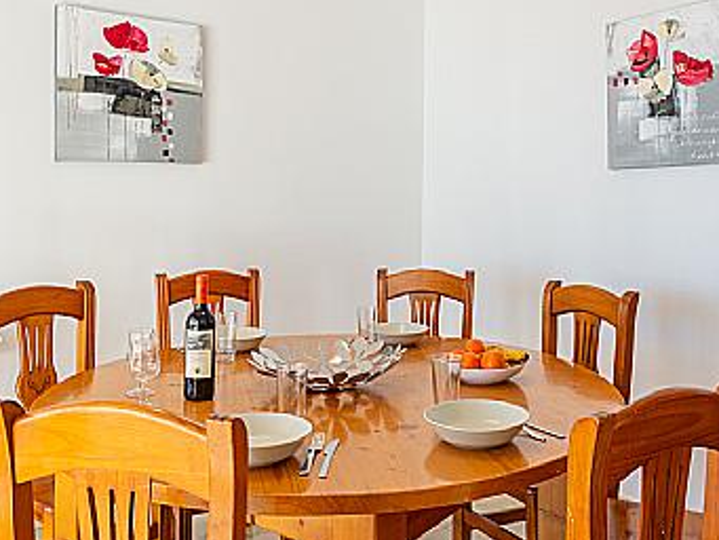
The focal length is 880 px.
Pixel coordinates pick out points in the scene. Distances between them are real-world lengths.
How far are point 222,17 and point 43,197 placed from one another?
106 cm

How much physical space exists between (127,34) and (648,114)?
204 centimetres

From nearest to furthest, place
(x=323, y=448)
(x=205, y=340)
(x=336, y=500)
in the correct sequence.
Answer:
(x=336, y=500) < (x=323, y=448) < (x=205, y=340)

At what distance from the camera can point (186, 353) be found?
80.3 inches

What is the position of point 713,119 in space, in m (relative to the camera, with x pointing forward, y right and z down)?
(2.94, 1.23, -0.53)

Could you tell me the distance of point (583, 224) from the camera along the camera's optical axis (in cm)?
354

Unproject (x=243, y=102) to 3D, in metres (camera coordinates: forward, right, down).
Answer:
(3.92, -0.49, -0.73)

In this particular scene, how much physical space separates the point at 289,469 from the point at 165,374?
0.89m

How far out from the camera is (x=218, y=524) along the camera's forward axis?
1206 millimetres

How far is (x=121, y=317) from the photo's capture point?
3.68m

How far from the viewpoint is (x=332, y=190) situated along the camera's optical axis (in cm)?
419

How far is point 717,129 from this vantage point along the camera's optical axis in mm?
2930

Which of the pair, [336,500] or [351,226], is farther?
[351,226]

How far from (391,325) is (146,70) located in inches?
59.8

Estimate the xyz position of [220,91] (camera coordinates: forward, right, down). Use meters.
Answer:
(3.85, -0.58, -0.76)

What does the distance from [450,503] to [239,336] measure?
136 centimetres

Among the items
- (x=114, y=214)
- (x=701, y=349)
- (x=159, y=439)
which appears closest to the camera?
(x=159, y=439)

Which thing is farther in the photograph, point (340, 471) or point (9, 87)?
point (9, 87)

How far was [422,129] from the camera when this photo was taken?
447 centimetres

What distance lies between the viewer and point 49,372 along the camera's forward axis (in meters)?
2.79

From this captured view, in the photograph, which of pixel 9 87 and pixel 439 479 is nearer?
pixel 439 479

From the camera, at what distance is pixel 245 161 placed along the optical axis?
12.9 feet

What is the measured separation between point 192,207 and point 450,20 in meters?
1.56
